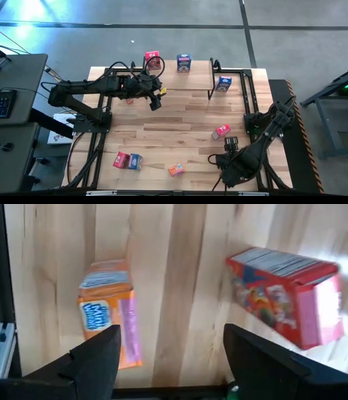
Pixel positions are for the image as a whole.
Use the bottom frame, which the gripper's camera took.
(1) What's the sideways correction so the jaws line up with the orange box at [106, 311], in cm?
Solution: 4.5 centimeters left
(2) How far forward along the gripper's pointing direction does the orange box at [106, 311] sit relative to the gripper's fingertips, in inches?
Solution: 1.8 inches
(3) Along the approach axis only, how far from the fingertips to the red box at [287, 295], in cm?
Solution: 8.4 centimeters
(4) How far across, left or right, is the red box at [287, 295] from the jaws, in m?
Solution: 0.108 meters right
